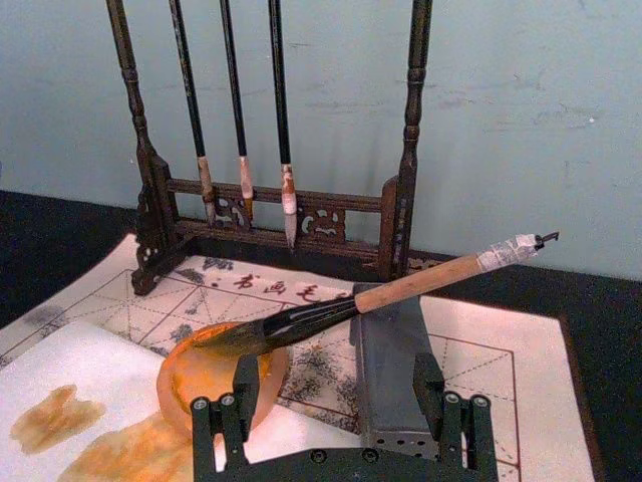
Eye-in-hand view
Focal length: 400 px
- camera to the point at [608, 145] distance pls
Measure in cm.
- That's 35.4 centimeters.
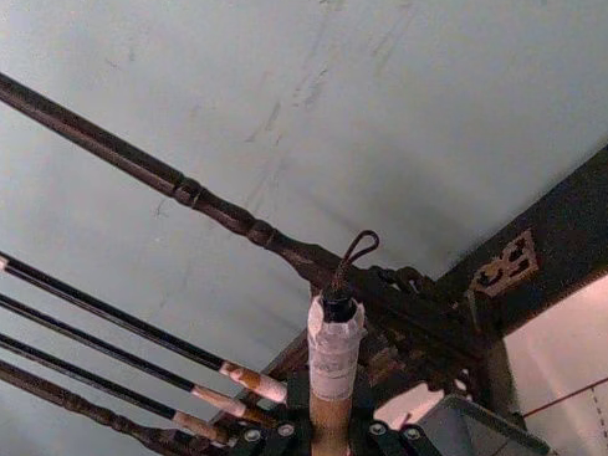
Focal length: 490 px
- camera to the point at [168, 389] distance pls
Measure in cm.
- That's 61.1 centimeters.
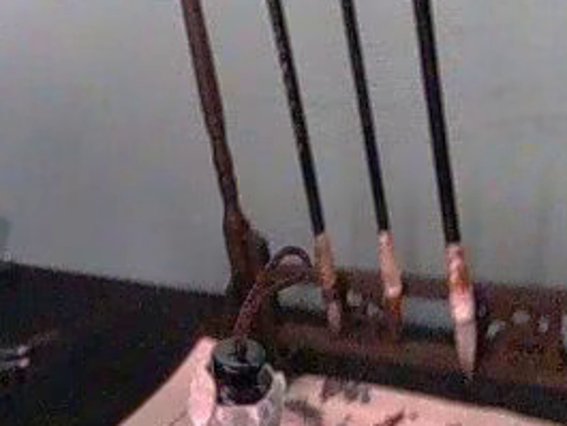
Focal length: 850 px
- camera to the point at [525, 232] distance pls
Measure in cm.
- That's 58.4 centimeters.
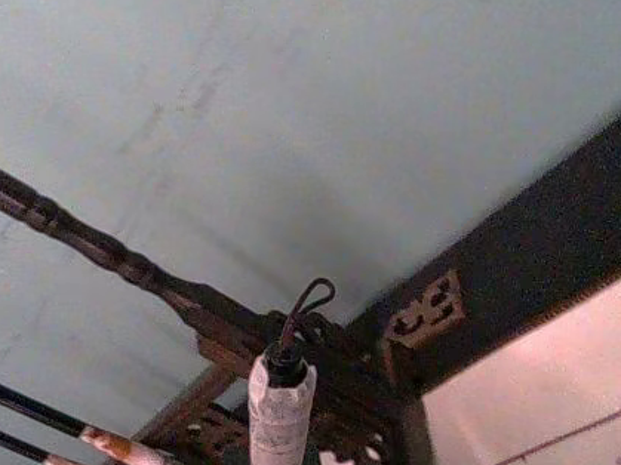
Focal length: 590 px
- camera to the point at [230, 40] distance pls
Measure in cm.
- That's 28.7 centimeters.
